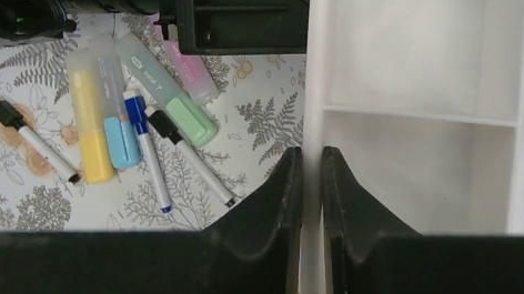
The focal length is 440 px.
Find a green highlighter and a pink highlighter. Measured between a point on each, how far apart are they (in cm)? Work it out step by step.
Green highlighter: pixel (178, 104), depth ≈ 36.6 cm
Pink highlighter: pixel (198, 82), depth ≈ 36.7 cm
Gap in the image plane ≈ 2.5 cm
Depth gap = 36.7 − 36.6 = 0.1 cm
Straight-line distance = √(gap in the image plane² + depth gap²) = √(2.5² + 0.1²) = 2.5 cm
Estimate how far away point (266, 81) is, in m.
0.373
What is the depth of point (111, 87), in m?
0.379
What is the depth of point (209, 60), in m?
0.380
